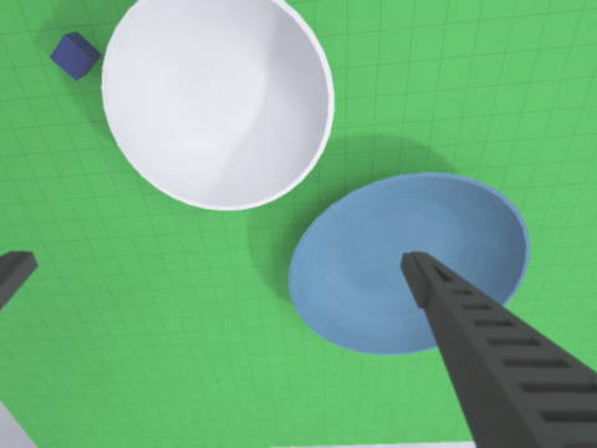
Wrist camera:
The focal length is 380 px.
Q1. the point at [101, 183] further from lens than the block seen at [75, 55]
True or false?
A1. True.

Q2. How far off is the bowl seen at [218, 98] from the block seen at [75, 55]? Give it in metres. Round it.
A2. 0.09 metres.

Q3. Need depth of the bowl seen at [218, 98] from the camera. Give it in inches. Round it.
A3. 10 inches.

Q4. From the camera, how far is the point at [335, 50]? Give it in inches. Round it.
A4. 10 inches.

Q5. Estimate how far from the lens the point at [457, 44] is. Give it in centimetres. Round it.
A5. 25 centimetres.

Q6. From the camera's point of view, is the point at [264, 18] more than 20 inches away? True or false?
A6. False.

